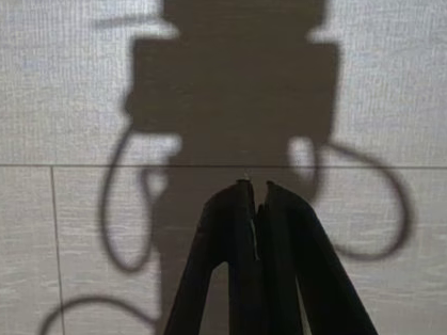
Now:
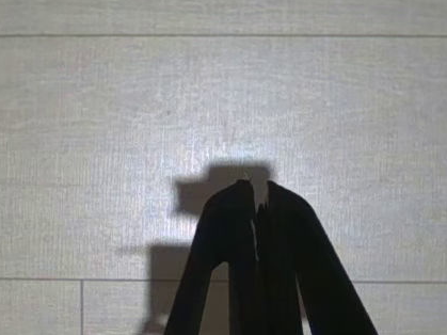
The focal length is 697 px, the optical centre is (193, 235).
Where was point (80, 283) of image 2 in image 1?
[50, 170]
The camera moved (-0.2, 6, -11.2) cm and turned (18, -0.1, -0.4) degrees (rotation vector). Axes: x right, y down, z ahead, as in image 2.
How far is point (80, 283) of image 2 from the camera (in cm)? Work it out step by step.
Same point in image 1: (50, 170)
Lens distortion: small
With the camera's turn undone = (50, 170) rotated by (-18, 0.1, 0.4) degrees = (48, 391)
Parallax in y = 391 - 283 = 108 px
Pixels from centre = 391 - 235 = 156 px
Depth = (focal length * move down - pixels from centre * move ahead) / parallax = (697 * 6 - 156 * (-11.2)) / 108 = (4182 - (-1747.2)) / 108 = 5929.2 / 108 = 54.9 cm
